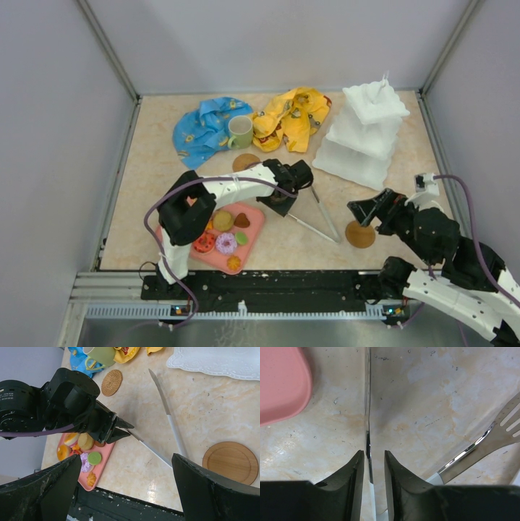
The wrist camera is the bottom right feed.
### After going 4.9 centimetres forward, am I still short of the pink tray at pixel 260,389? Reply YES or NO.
NO

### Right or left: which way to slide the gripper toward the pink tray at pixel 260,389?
left

